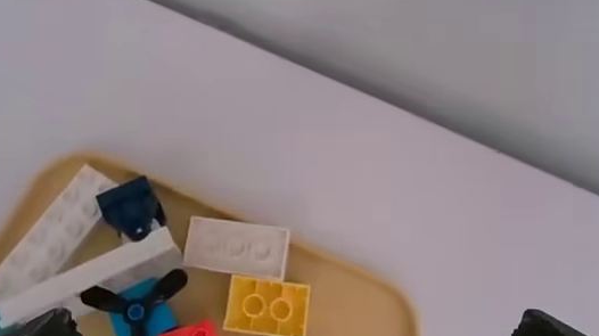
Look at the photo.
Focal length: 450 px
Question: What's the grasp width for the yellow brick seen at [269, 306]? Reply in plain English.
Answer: That'd be about 31 millimetres.

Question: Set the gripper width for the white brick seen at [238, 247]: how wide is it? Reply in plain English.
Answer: I'd put it at 33 millimetres.

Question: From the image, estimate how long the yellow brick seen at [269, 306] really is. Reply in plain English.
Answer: 48 millimetres or so.

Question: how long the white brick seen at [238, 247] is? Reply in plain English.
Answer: That's around 65 millimetres.

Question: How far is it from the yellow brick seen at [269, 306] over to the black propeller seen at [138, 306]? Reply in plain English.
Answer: Roughly 76 millimetres.

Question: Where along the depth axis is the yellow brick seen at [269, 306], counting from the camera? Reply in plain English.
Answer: I'd estimate 266 millimetres.

